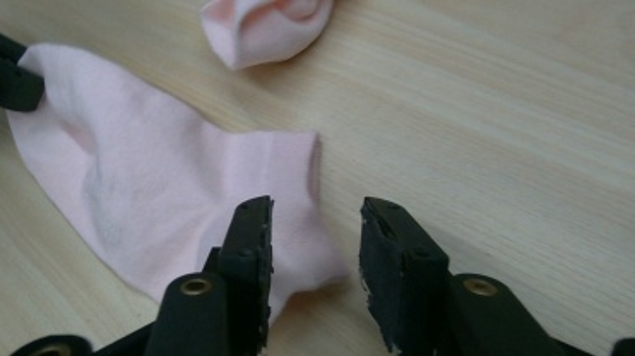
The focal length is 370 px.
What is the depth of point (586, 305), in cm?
11.1
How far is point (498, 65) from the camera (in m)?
0.145
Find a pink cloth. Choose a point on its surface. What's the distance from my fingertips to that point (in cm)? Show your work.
Where the fingertips would meet: at (314, 226), depth ≈ 11.2 cm
Pink cloth: at (146, 175), depth ≈ 14.7 cm
Ahead = object depth - fingertip depth = 14.7 - 11.2 = 3.5 cm
Right of the fingertips ≈ -6.4 cm
Down from the fingertips ≈ -1.8 cm
Total distance = √(ahead² + right² + down²) = √(3.5² + (-6.4)² + (-1.8)²) = 7.5 cm
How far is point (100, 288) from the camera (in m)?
0.153
